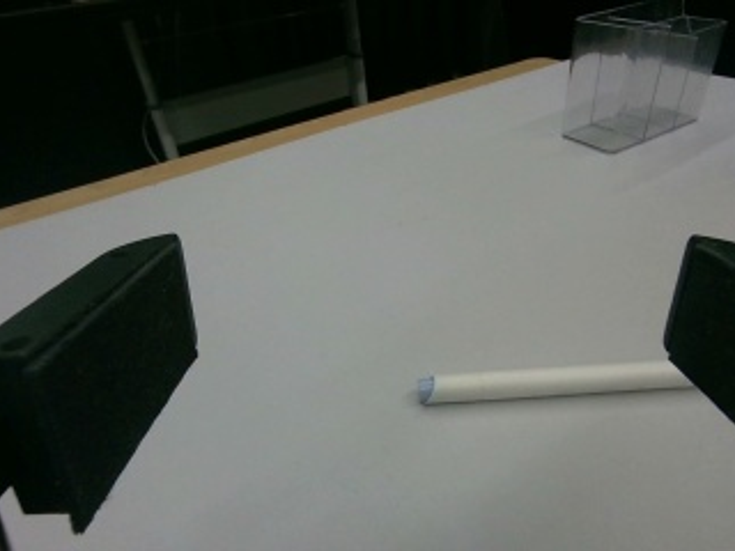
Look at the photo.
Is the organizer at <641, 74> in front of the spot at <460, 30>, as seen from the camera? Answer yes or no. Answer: yes
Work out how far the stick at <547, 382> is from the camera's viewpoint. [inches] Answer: about 8.9 inches
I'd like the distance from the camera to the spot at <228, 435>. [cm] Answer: about 23.6 centimeters
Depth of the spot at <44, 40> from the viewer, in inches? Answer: about 64.0 inches
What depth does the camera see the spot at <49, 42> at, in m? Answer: about 1.633 meters
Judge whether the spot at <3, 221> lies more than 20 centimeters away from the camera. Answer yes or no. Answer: yes
